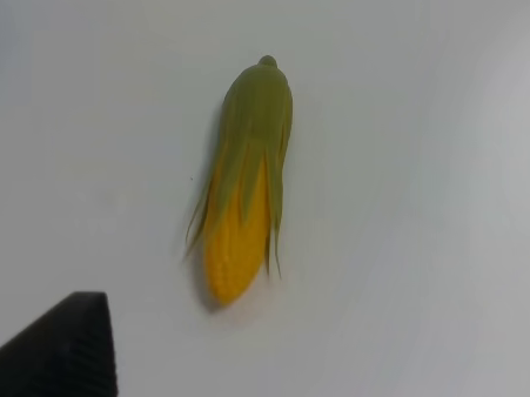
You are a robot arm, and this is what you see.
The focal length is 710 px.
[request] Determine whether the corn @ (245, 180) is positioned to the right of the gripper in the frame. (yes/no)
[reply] no
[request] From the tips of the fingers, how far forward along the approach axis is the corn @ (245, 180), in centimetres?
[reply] about 29.6 centimetres
